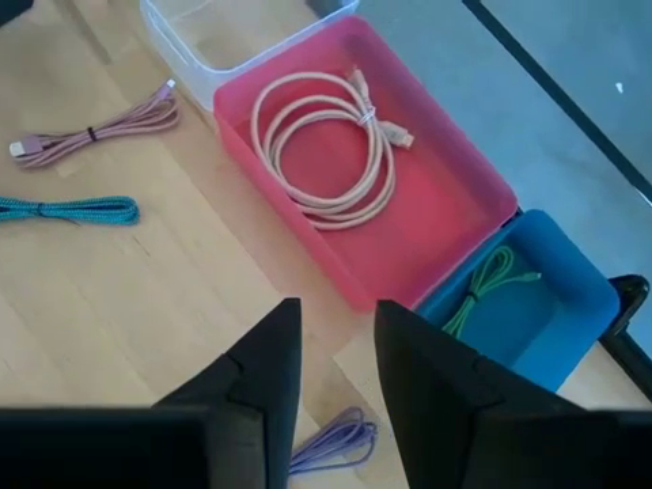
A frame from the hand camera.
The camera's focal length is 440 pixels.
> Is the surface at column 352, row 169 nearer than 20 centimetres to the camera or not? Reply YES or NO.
NO
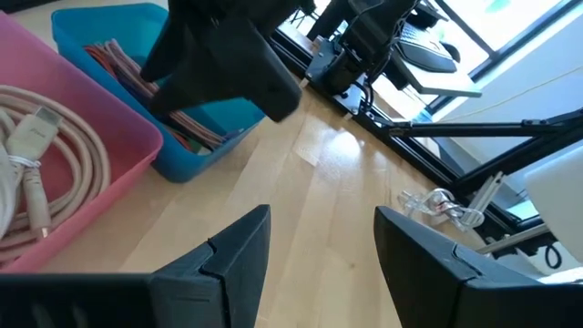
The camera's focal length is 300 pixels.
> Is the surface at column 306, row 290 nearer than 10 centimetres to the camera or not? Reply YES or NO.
NO
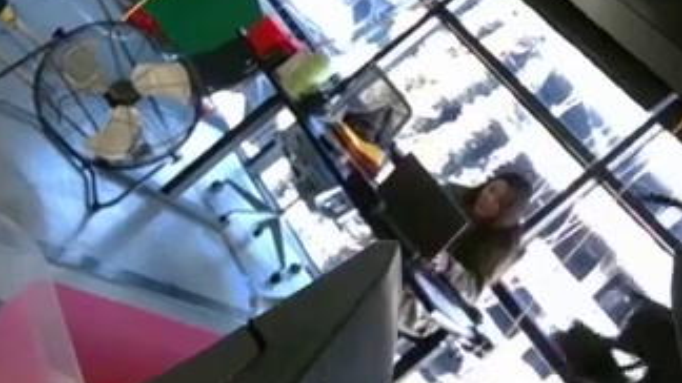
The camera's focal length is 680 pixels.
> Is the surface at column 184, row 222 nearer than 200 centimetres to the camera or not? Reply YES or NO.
NO
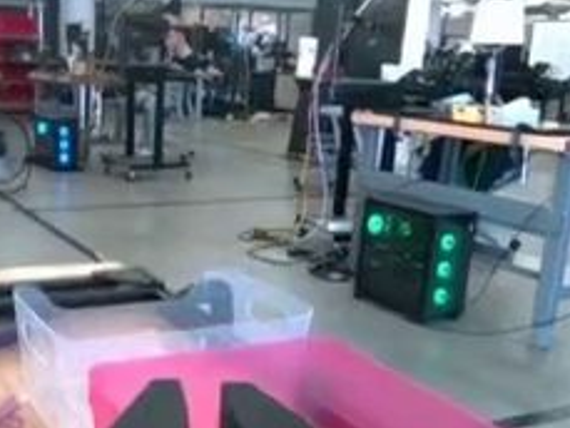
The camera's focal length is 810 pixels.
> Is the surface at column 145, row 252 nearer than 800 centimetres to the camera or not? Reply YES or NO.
YES
